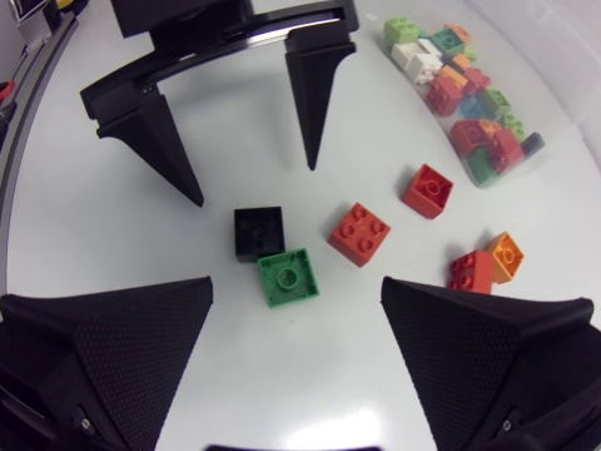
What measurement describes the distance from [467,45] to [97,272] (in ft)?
1.173

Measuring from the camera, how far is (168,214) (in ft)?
0.667

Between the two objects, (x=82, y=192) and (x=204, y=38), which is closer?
(x=204, y=38)

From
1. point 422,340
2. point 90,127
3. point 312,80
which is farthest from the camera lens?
point 90,127

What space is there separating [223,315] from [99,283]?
0.104 meters

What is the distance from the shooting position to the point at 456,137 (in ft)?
0.799

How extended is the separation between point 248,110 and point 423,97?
7.48 inches

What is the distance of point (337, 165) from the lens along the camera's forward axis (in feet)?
0.760

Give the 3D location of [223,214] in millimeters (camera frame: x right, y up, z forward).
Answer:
(-57, 8, 208)

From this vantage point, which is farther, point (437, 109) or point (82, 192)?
point (437, 109)

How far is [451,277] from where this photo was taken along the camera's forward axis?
206 millimetres

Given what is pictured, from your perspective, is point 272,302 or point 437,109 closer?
point 272,302

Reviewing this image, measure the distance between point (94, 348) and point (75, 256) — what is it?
0.206 metres

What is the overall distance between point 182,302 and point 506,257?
0.246m

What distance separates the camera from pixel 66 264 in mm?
178

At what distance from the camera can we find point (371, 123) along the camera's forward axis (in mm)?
253

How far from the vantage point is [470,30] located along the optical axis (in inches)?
6.47

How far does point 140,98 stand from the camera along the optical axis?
0.398 ft

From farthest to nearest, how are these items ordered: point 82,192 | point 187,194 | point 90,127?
1. point 90,127
2. point 82,192
3. point 187,194

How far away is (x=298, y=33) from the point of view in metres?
0.118

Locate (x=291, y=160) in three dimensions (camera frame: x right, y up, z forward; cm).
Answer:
(-0.8, 5.3, 22.9)

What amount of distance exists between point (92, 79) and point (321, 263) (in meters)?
0.353

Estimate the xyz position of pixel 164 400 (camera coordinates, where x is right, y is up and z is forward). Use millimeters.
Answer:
(-39, -51, 65)
